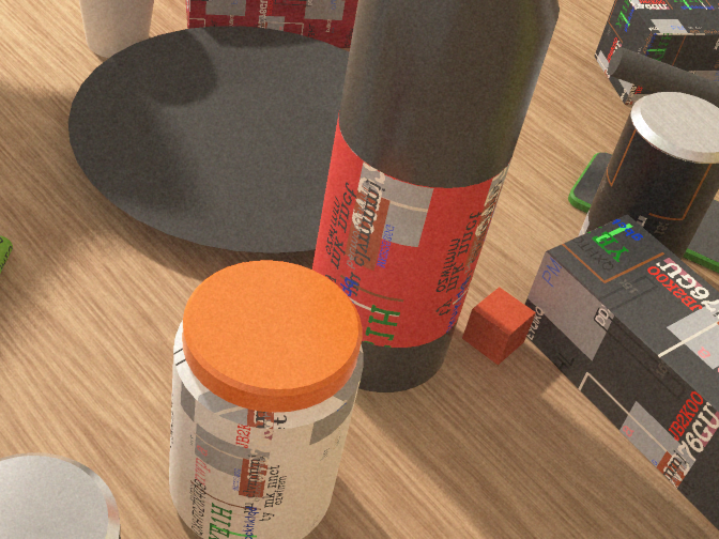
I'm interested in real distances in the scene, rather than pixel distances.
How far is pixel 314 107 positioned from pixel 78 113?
0.563 ft

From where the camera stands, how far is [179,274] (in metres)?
0.622

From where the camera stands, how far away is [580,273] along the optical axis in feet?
1.896

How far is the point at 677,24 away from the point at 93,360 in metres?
0.517

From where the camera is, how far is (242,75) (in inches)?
30.16

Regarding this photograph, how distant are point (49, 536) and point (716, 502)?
353 millimetres

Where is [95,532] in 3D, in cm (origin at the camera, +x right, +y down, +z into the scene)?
(-9.4, 9.3, 36.1)

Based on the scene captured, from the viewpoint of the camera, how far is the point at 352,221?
1.658ft

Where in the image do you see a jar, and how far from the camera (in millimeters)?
(261, 400), 413 millimeters

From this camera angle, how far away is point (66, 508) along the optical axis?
36.6cm

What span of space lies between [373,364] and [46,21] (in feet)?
1.364

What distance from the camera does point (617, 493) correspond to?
0.558 m

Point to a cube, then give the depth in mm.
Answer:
(499, 325), 594 mm

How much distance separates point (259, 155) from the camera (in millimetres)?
706

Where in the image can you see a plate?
(215, 134)

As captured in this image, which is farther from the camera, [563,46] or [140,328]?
[563,46]

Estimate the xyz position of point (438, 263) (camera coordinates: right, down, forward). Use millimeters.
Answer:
(39, -3, 511)

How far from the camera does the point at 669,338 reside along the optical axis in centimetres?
55.2
